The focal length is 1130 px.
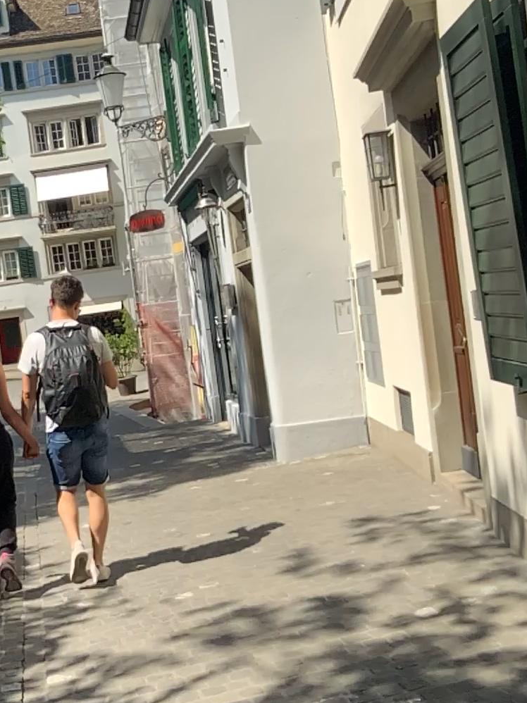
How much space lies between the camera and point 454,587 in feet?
16.5

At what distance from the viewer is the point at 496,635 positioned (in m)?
4.31

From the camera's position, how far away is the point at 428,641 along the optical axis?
14.4 ft

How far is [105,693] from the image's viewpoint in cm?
434
